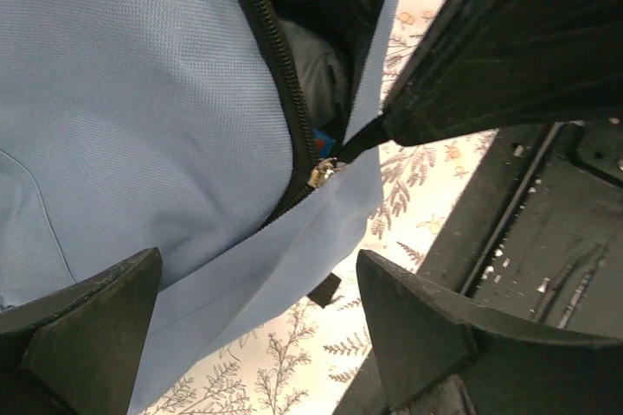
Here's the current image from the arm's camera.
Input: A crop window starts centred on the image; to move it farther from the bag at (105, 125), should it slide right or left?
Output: right
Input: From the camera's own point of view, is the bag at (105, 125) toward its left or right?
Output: left
